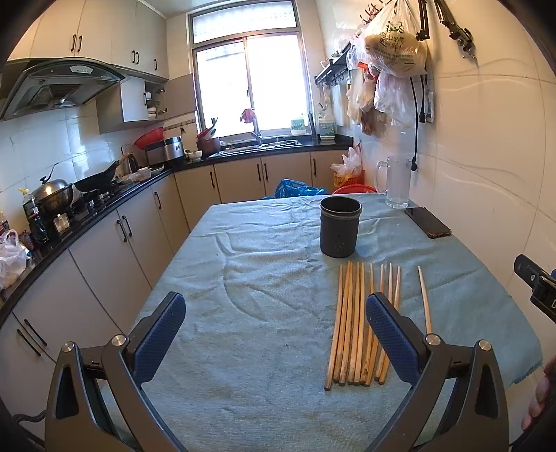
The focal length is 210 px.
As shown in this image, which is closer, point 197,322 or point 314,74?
point 197,322

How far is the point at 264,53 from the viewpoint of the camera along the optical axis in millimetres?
1604

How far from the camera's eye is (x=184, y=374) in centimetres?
21.1

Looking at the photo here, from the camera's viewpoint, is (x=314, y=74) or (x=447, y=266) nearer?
(x=447, y=266)

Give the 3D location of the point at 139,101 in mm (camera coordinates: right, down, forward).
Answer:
(-1157, -1101, 1272)

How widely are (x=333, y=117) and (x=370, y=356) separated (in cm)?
194.3

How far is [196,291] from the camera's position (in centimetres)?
35.9

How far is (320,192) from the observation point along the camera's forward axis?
0.901m

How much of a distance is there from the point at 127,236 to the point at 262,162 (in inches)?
41.73

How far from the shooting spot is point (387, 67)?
506 mm

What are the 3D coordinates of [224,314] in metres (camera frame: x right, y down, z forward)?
(-0.081, 0.129, 0.307)

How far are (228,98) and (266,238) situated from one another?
1.972 metres

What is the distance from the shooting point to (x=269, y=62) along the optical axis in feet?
5.432

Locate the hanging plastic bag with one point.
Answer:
[394,41]

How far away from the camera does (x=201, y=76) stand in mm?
1705

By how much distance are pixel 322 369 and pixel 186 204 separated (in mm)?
1726

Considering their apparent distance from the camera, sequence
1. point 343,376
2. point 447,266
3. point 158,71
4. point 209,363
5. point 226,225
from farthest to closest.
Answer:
point 158,71 → point 226,225 → point 447,266 → point 209,363 → point 343,376

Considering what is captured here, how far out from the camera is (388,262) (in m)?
0.376
